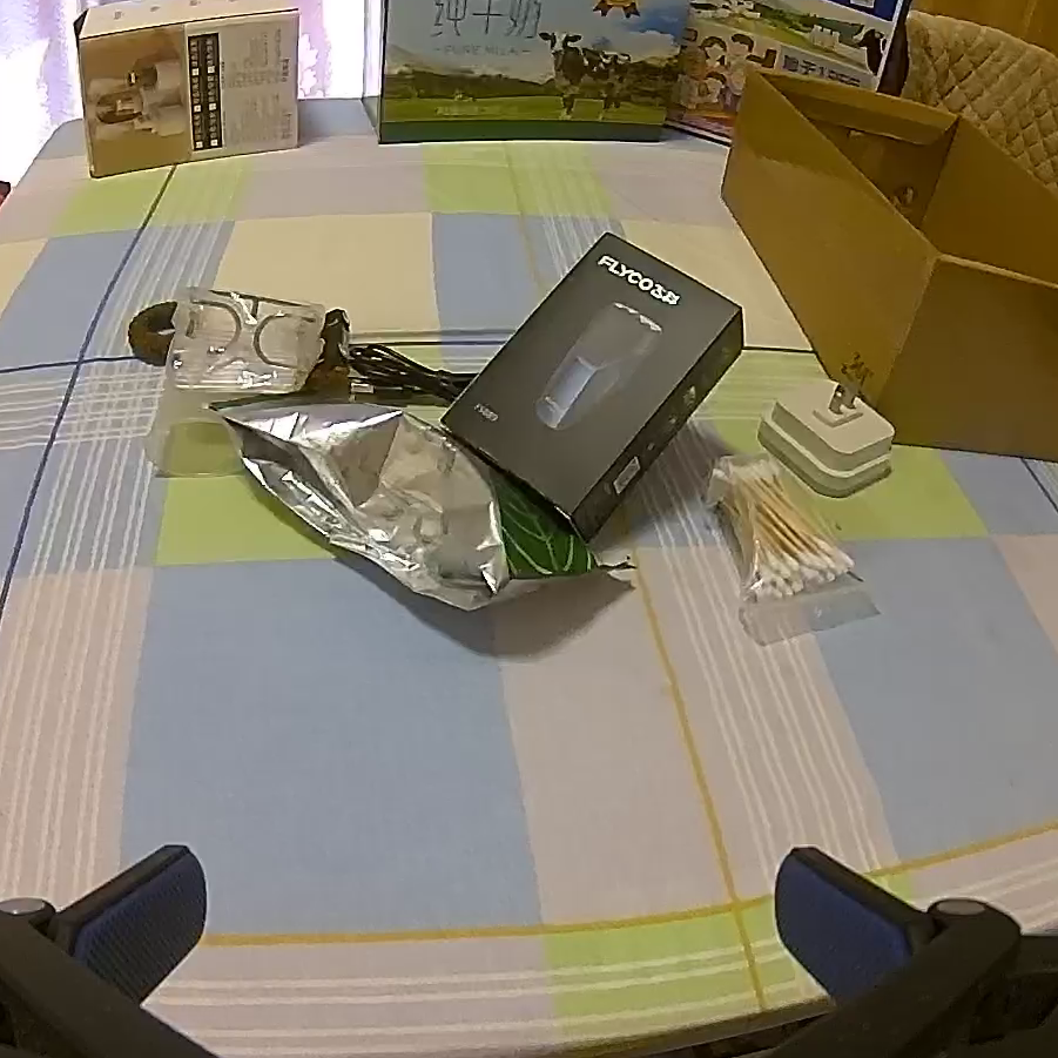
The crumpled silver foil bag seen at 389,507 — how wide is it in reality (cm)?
It measures about 6.3 centimetres.
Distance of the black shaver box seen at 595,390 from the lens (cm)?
I'd say 37.4 centimetres.
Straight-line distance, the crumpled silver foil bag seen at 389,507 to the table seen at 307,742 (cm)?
Estimated: 10.6 centimetres.
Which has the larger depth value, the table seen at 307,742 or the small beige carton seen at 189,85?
I think the small beige carton.
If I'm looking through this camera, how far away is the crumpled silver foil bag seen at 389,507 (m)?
I'd estimate 0.369 metres.
